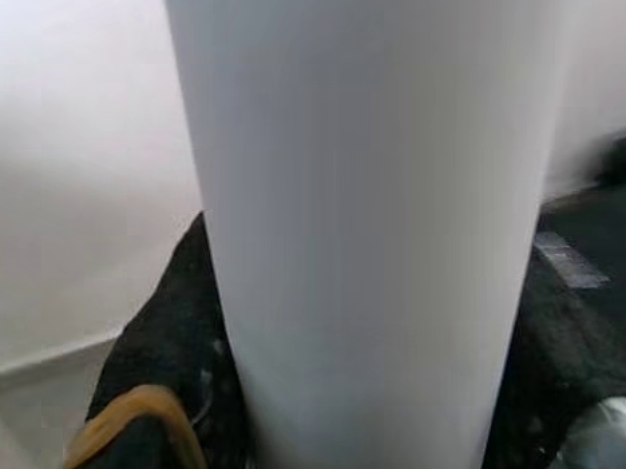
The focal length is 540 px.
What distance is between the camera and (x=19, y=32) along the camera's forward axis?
74.1 cm

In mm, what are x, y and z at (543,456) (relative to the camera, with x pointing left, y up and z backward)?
(-26, -25, -62)

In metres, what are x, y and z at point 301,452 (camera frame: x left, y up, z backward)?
(0.001, -0.025, -0.064)

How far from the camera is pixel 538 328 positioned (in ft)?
0.206

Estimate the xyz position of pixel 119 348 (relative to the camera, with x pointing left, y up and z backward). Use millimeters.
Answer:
(22, -13, -63)

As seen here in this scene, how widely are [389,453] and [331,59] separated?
0.140 feet

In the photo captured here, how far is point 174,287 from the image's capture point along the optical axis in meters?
0.068

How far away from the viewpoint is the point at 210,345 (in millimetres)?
62

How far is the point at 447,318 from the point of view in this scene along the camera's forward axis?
58mm

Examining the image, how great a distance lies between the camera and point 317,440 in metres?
0.061

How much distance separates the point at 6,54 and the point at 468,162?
870mm

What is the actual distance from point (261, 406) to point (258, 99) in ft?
0.113

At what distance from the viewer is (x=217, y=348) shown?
6.2 centimetres

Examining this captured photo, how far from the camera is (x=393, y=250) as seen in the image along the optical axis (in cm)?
5.8

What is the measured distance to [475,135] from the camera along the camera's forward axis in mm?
52

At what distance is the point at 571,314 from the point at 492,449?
19mm

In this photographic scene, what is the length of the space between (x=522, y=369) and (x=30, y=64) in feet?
2.840
